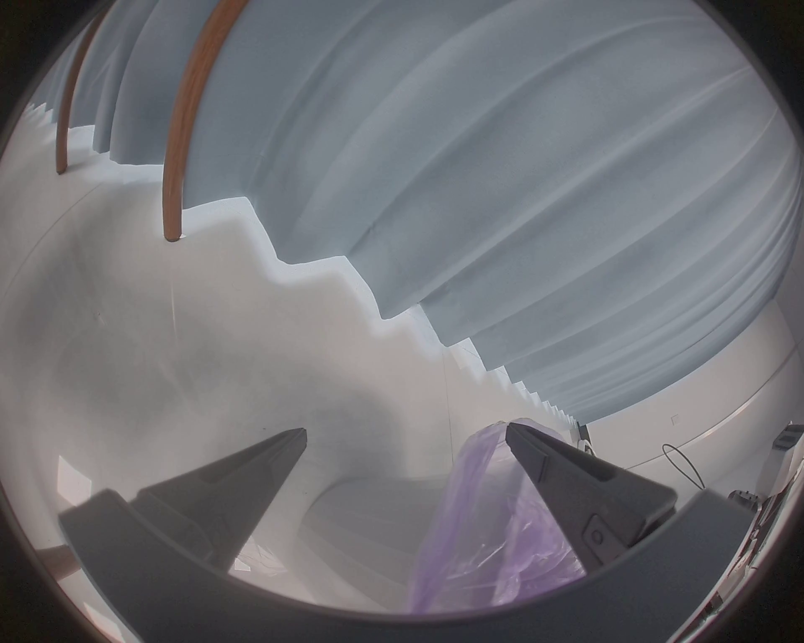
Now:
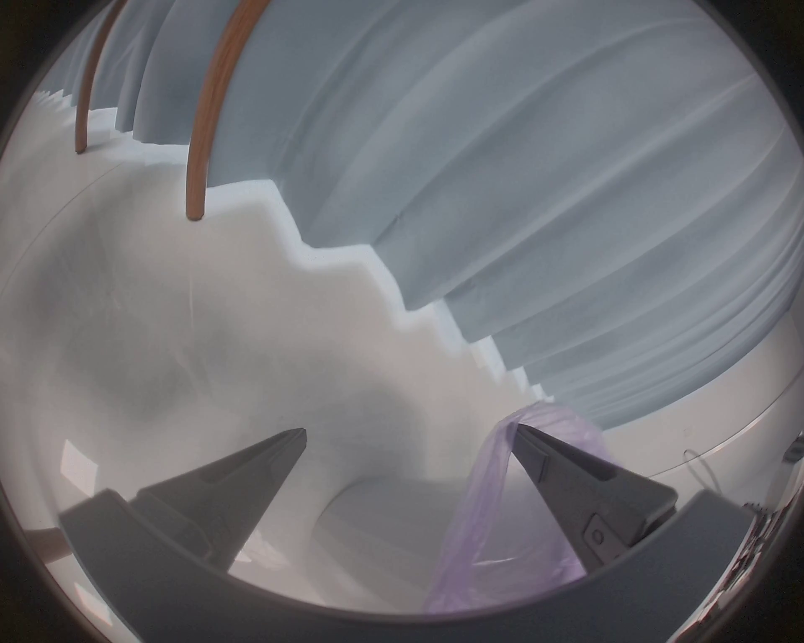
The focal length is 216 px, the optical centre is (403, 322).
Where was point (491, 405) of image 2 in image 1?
[472, 405]
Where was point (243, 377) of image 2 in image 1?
[227, 389]
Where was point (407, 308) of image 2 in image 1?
[382, 316]
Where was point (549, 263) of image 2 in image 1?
[520, 266]
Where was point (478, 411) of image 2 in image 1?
[458, 411]
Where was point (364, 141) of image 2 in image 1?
[331, 160]
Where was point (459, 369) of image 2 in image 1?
[438, 371]
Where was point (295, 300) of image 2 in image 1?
[273, 313]
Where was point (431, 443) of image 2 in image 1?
[411, 444]
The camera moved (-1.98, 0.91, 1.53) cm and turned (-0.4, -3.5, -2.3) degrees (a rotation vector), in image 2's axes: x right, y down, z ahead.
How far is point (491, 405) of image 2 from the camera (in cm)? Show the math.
In image 1: (472, 405)
Lens distortion: small
Corrected for the turn = (472, 405) rotated by (0.4, 3.5, 2.3) degrees = (483, 408)
Shift in x = 483 - 491 = -8 px, too small to triangulate
Estimated depth: about 51.5 cm
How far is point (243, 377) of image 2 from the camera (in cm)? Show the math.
In image 1: (227, 389)
Lens distortion: too large to triangulate
Estimated depth: about 19.8 cm
